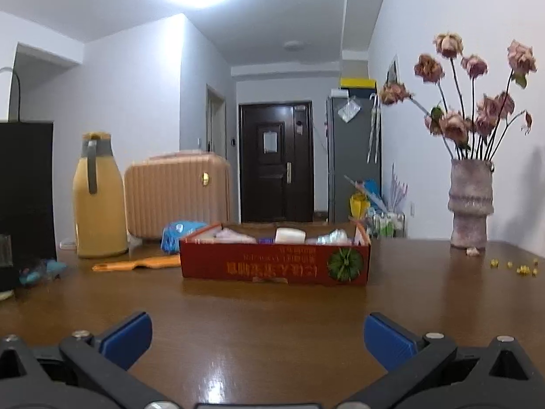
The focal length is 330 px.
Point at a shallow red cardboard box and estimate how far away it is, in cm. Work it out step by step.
Location: (327, 265)
Opposite edges: (180, 254), (369, 254)
Apparent size = 369 - 180 = 189 px
True size ~ 32.0 cm
Depth = focal length * true size / apparent size = 330 * 32.0 / 189 = 55.9 cm
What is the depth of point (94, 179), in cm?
67.6
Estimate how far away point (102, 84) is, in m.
3.023
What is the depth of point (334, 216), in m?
3.339
